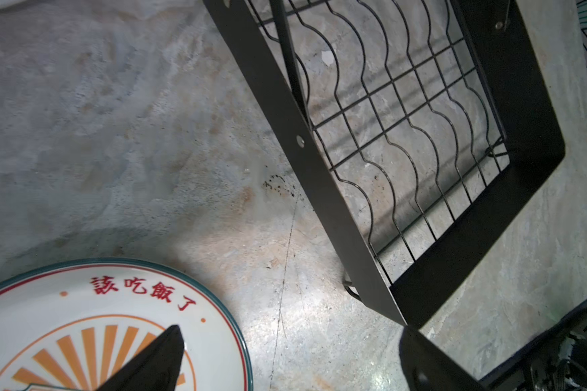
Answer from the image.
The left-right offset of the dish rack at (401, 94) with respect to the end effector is 4.8 in right.
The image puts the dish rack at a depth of 9.7 in.
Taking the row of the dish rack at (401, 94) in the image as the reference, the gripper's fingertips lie below it.
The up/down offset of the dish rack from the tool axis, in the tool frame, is 3.1 in up.
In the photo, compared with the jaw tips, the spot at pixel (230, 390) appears lower.
